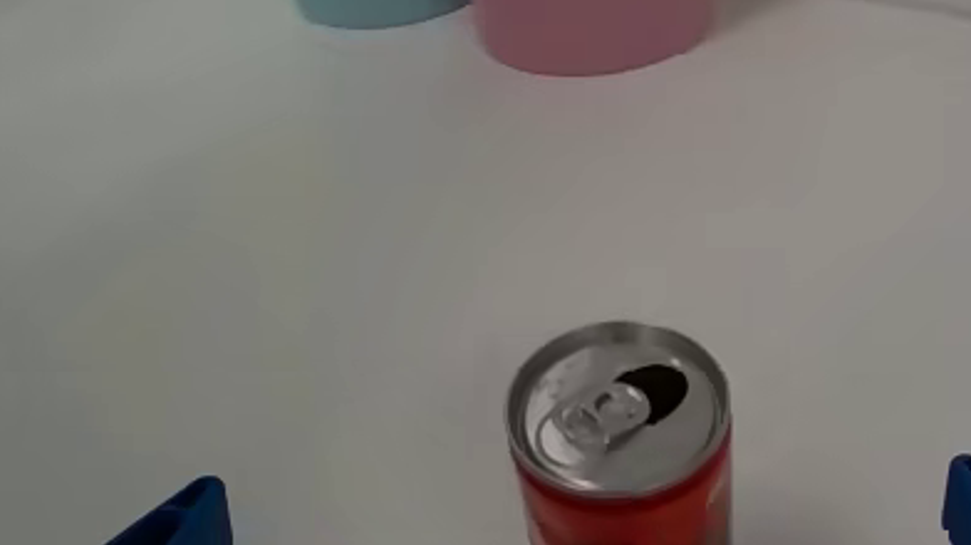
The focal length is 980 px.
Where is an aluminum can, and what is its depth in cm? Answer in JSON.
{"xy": [622, 516], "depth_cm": 21.0}
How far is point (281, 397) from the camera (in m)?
0.380
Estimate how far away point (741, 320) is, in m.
0.389
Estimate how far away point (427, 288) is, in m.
0.425
